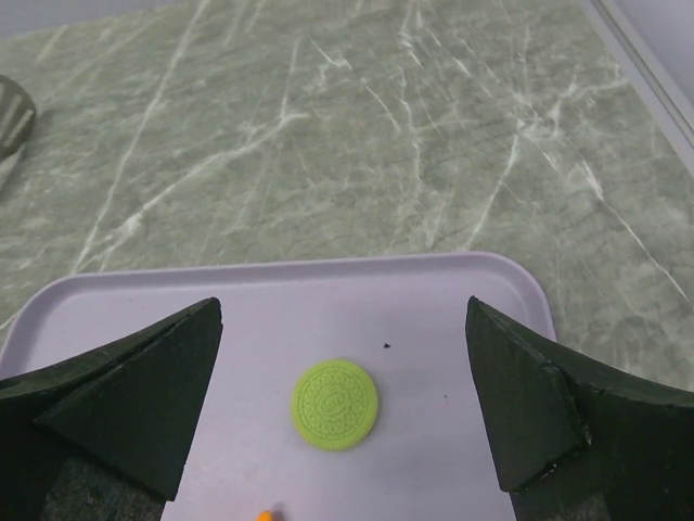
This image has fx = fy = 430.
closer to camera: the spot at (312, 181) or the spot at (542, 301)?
The spot at (542, 301)
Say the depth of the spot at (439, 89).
32.5 cm
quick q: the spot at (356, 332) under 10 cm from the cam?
No
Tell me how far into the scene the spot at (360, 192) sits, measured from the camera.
28.6 cm
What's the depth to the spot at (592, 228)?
25.5 cm
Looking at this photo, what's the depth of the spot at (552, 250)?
25.1 cm
